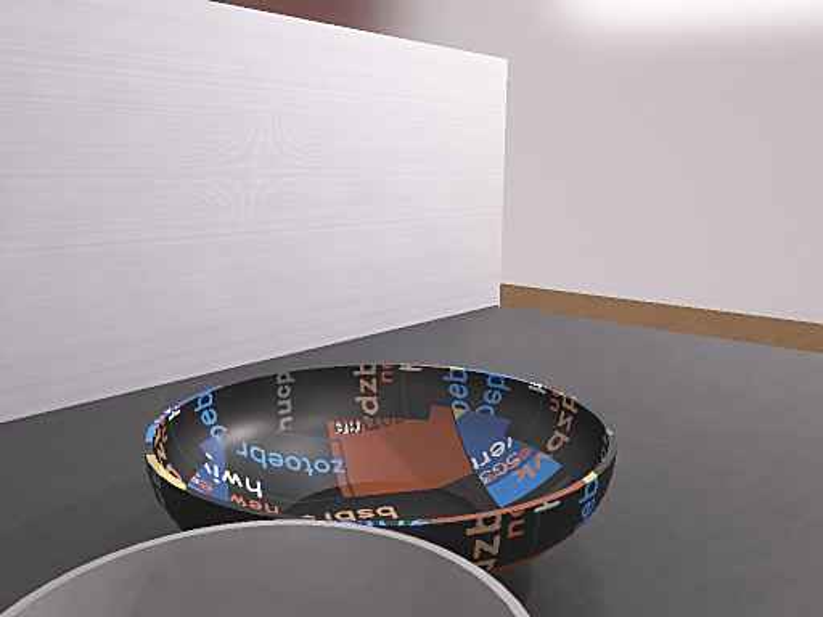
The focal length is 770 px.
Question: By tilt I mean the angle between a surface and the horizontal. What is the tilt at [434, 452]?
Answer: 29°

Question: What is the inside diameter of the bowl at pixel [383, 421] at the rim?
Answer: 242 millimetres

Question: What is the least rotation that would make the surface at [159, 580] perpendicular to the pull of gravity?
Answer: 89°

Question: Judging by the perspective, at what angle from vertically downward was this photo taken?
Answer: 79°

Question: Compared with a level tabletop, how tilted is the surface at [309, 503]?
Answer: 1°

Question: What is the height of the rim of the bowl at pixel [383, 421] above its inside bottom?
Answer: 61 millimetres

